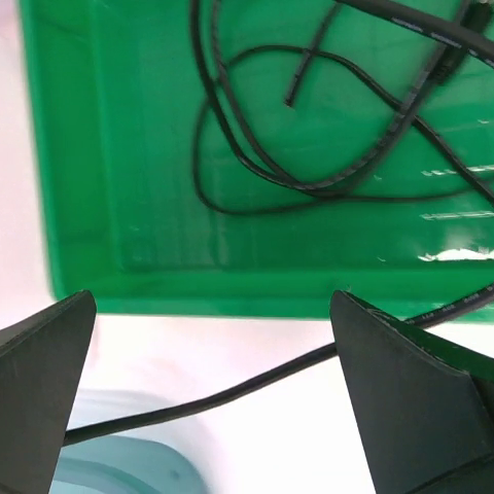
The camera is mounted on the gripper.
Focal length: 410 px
Quick one: depth of the green tray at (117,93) in centimeters? -> 31 cm
how much do we shift the wrist sideways to center the fingers on the green tray
Report lengths in centimeters. -> Left 7 cm
